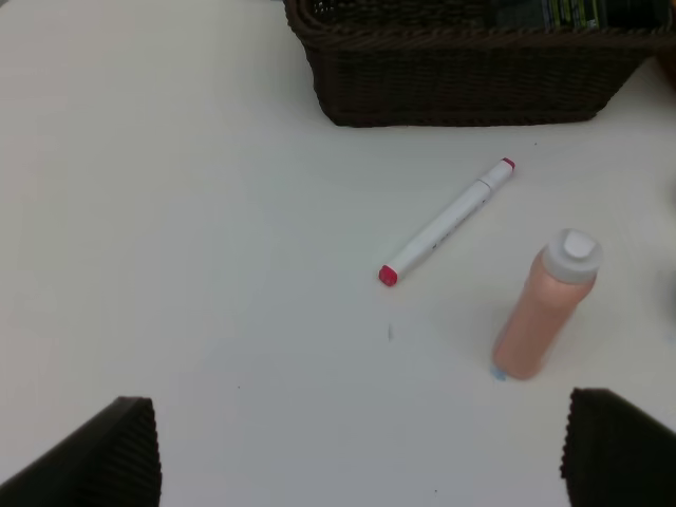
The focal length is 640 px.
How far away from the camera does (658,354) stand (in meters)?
0.449

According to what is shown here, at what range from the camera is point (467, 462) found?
39.7 cm

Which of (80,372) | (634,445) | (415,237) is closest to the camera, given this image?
(634,445)

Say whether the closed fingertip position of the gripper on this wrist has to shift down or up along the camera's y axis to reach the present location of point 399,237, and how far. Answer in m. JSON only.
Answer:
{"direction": "up", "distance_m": 0.045}

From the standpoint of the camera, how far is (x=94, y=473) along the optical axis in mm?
95

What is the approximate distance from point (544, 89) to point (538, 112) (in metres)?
0.030

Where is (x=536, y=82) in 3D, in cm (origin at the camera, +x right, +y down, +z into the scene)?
(14.5, -13.2, 48.7)

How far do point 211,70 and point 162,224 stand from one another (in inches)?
5.89

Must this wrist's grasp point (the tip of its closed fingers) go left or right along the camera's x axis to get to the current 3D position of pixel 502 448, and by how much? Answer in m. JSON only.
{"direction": "right", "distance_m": 0.096}

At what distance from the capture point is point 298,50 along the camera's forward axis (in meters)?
0.543

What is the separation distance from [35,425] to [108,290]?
0.090 m

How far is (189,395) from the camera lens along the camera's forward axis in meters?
0.393

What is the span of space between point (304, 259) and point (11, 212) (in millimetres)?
200

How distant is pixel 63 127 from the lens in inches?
18.76

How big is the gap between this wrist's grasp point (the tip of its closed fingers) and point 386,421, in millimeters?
287

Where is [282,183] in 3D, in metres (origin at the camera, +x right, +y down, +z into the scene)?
(-0.045, -0.055, 0.474)

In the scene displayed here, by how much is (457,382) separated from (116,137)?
0.302 meters

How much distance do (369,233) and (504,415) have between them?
0.502ft

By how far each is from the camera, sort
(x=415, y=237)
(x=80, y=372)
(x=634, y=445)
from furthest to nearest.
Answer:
(x=415, y=237)
(x=80, y=372)
(x=634, y=445)

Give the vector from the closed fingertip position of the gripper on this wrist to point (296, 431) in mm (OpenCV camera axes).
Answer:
(-32, 76, 268)

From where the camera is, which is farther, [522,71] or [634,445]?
[522,71]

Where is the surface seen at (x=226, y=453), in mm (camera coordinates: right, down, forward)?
(-69, 116, 381)

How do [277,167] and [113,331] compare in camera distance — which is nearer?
[113,331]

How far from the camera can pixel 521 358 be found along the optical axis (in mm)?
400

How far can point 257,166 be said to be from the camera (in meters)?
0.479

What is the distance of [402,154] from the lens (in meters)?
0.500

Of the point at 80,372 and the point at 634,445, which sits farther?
the point at 80,372
